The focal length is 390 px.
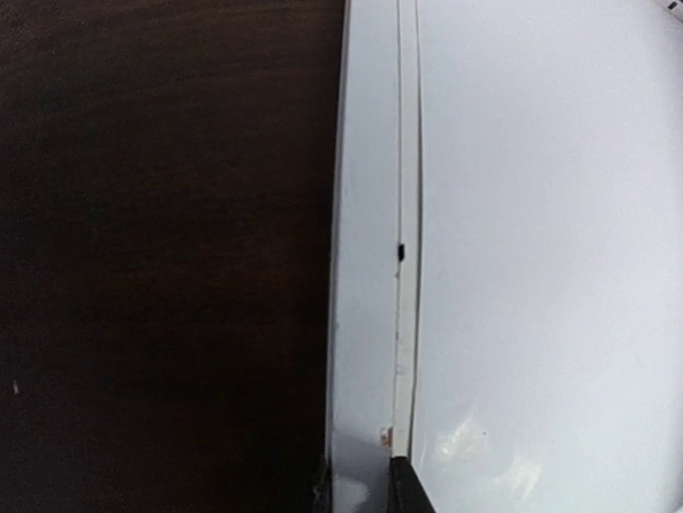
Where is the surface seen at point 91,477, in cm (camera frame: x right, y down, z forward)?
(-7.5, 6.4, 8.5)

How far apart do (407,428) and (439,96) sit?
96 millimetres

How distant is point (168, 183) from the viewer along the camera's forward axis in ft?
0.330

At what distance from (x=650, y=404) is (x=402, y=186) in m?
0.128

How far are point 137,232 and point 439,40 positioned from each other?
11.0cm

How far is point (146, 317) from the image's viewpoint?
0.095 m

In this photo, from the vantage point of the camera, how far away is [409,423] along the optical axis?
0.095 m

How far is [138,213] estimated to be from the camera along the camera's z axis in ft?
0.323

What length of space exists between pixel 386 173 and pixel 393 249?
0.068 ft

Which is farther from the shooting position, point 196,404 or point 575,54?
point 575,54

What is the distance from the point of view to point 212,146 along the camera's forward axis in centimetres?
10.4

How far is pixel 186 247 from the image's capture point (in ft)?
0.325

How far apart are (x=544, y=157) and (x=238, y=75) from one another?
3.96 inches

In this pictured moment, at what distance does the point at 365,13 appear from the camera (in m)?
0.108

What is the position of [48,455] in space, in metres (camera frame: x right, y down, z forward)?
(-0.090, 0.059, 0.084)

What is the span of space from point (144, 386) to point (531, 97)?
0.151 m

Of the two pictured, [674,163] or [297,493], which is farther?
[674,163]

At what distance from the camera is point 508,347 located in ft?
0.341

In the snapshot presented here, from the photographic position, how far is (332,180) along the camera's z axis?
0.353ft

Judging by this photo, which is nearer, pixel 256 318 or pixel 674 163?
pixel 256 318

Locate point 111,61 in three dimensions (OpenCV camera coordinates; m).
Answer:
(-0.077, -0.065, 0.103)
